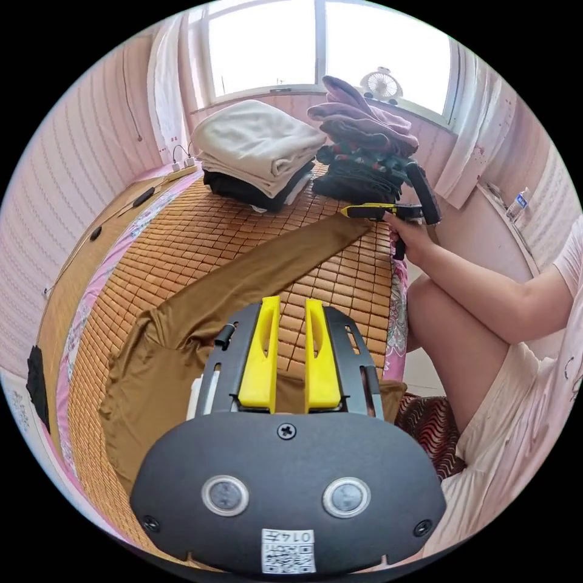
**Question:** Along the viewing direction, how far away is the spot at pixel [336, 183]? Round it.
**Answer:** About 42 cm.

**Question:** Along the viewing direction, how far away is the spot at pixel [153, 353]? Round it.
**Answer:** About 25 cm.

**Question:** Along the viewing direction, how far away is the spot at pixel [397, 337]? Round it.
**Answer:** About 28 cm.

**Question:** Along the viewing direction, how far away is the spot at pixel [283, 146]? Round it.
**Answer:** About 29 cm.

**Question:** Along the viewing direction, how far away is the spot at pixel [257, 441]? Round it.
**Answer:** About 4 cm.

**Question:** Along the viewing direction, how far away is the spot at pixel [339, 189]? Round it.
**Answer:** About 42 cm.

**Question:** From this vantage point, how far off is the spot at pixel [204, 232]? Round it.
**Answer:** About 39 cm.

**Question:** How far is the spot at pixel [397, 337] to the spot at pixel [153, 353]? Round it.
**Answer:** About 45 cm.

